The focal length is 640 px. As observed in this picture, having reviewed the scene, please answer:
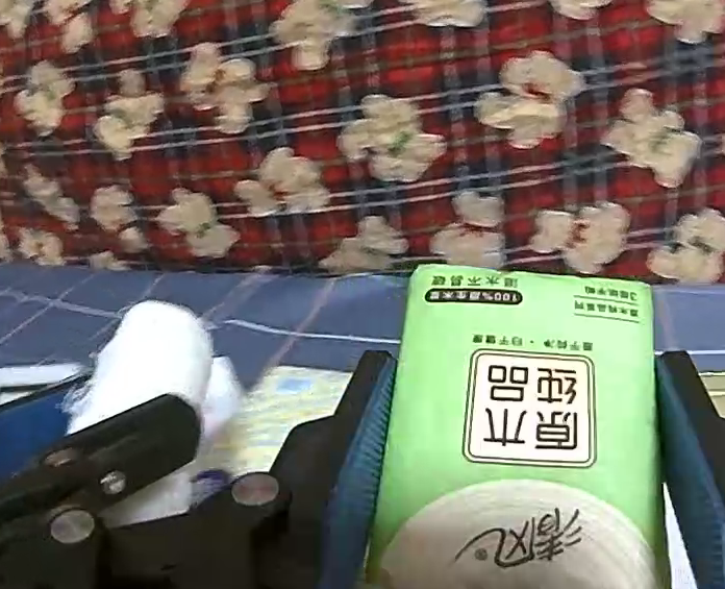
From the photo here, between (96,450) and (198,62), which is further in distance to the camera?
(198,62)

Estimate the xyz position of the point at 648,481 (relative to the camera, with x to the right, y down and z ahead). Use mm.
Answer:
(45, 32, 95)

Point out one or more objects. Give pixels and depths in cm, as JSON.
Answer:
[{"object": "green tissue pack", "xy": [522, 442], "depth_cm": 10.1}]

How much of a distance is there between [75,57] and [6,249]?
298mm

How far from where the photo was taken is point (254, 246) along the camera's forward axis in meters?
0.565

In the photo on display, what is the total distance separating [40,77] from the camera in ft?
1.778

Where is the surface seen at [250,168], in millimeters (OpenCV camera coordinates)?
(-96, -102, 525)

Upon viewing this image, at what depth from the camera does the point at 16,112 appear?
1.872 ft

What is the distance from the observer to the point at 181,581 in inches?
2.77

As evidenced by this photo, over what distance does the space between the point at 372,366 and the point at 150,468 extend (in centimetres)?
6.7

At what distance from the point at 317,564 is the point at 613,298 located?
7.6cm

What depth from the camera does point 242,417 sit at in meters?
0.295

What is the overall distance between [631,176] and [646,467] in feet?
1.355

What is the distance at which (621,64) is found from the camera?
415mm

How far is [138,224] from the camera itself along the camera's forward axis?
0.592m

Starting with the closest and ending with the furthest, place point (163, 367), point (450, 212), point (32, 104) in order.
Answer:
1. point (163, 367)
2. point (450, 212)
3. point (32, 104)

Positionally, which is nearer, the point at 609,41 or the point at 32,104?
the point at 609,41

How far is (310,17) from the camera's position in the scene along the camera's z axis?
1.470ft
